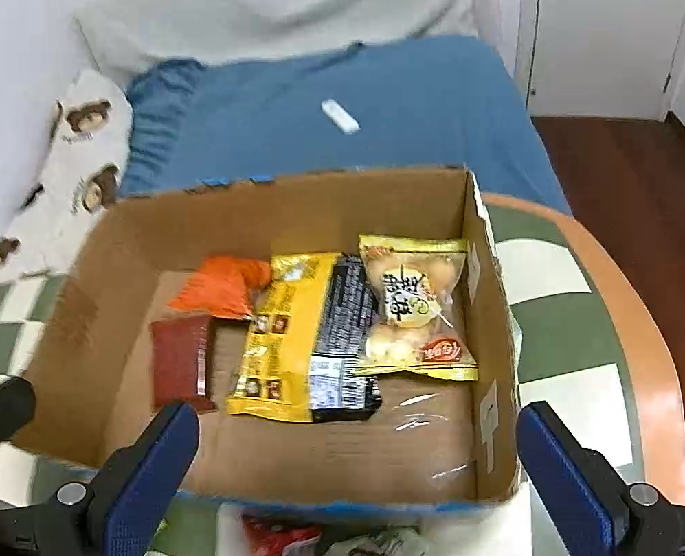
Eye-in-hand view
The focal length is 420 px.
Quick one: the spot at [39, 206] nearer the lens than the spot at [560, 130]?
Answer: Yes.
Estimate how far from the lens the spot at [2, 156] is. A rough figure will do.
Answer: 1048 mm.
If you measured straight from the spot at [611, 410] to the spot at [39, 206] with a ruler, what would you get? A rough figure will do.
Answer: 1558 mm.
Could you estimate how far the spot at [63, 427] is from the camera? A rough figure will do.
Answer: 295 mm.
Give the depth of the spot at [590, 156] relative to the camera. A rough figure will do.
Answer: 1499 mm.
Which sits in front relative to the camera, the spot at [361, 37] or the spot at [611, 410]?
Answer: The spot at [611, 410].
